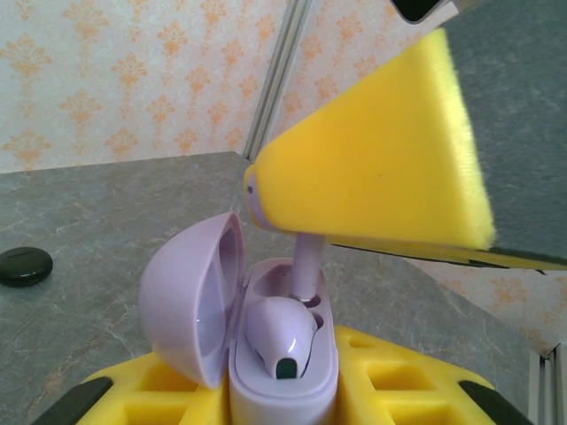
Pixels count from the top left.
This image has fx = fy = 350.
Question: If the hand keeps moving straight where it points, how far until the fingertips are level with the black case @ 22,265? I need it in centimeters. Number only.
Answer: 21.3

Question: Is the black case @ 22,265 leftward or rightward of the gripper?
Answer: left

Question: How far are you from the lilac charging case @ 285,394? Measure from the fingertips. I need it in centimeters. Number only.
Answer: 3.7

